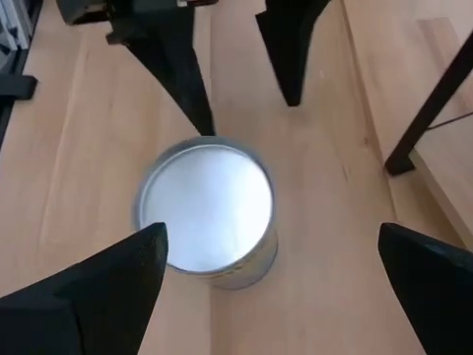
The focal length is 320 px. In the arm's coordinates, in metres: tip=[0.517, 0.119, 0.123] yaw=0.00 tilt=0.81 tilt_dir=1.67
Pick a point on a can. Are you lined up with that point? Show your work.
Can: at (205, 191)
Spot straight below the gripper: (281, 282)
Offset right in the image: about -0.034 m
Offset up in the image: about 0.030 m
Image right, in the arm's axes = (cos(yaw), sin(yaw)) = (cos(0.00), sin(0.00)) = (1.000, 0.000)
Image up, in the arm's axes = (-sin(yaw), cos(yaw)) = (0.000, 1.000)
Move = offset right * image right + offset up * image up = -0.034 * (1.000, 0.000) + 0.030 * (0.000, 1.000) = (-0.034, 0.030) m
Target = tip + move = (0.517, 0.119) + (-0.034, 0.030) = (0.483, 0.149) m
Length of the move = sqrt((-0.034)^2 + 0.030^2) = 0.045 m
Lined up (within 0.02 m)? 0.045 >= 0.02, so no
